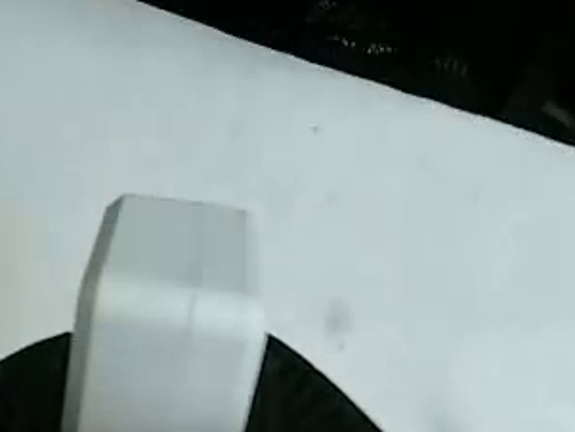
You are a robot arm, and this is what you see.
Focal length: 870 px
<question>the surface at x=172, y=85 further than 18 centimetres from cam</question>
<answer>Yes</answer>
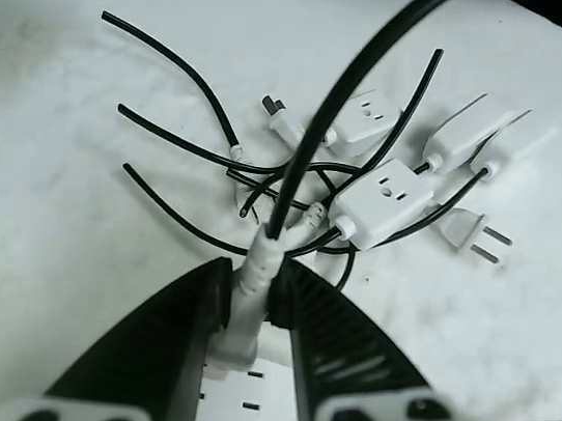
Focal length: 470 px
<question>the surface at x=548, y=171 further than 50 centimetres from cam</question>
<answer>No</answer>
